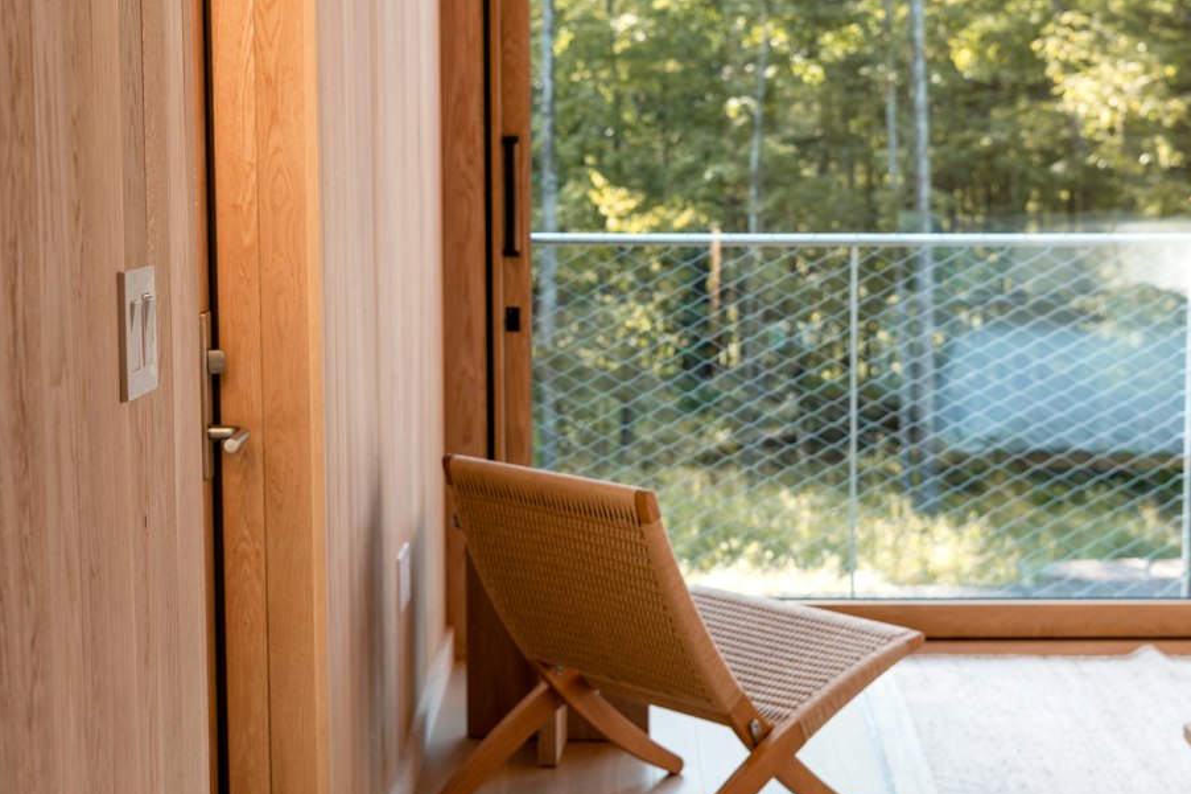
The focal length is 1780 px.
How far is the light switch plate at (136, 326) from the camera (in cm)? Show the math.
Edges: (137, 268), (140, 398)
True size ≈ 11.1 cm
Size in the image = √((140 - 137)² + (398 - 268)²) = 130 px
Depth = focal length × true size / size in the image = 1780 × 11.1 / 130 = 152.0 cm
